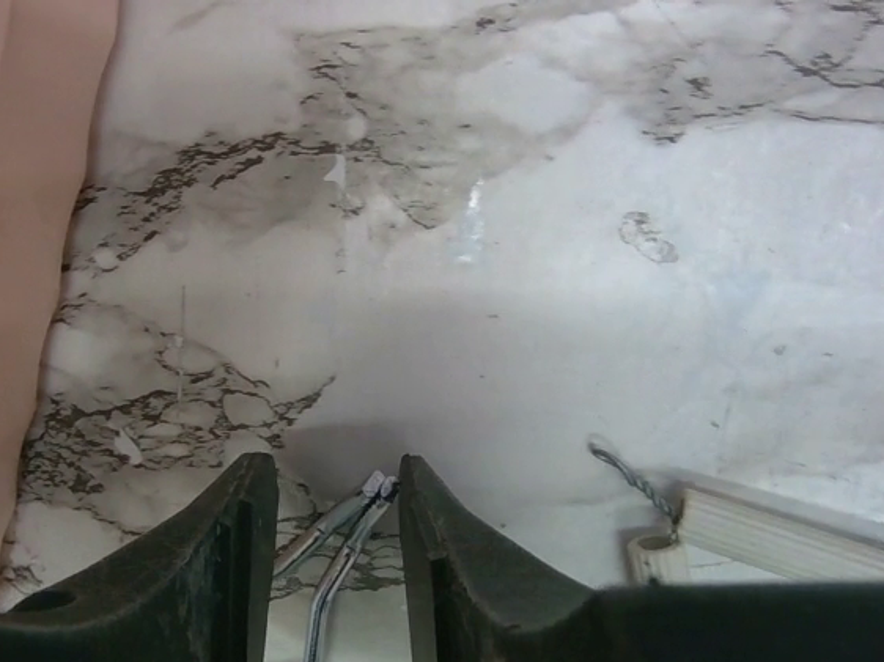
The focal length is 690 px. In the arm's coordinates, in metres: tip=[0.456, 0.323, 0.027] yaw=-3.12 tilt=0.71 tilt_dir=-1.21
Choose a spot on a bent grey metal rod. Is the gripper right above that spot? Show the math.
Bent grey metal rod: pixel (362, 507)
Spot straight below the gripper: (345, 458)
Gap right in the image ≈ 0.004 m
Gap up in the image ≈ -0.012 m
Image right, in the arm's axes = (cos(yaw), sin(yaw)) = (cos(-3.12), sin(-3.12)) = (-1.000, -0.022)
Image up, in the arm's axes = (-sin(yaw), cos(yaw)) = (0.022, -1.000)
Move = gap right * image right + gap up * image up = 0.004 * (-1.000, -0.022) + (-0.012) * (0.022, -1.000) = (-0.004, 0.012) m
Target = tip + move = (0.456, 0.323) + (-0.004, 0.012) = (0.452, 0.335) m
Distance to move = sqrt((-0.004)^2 + 0.012^2) = 0.013 m
Lined up (within 0.02 m)? 0.013 < 0.02, so yes
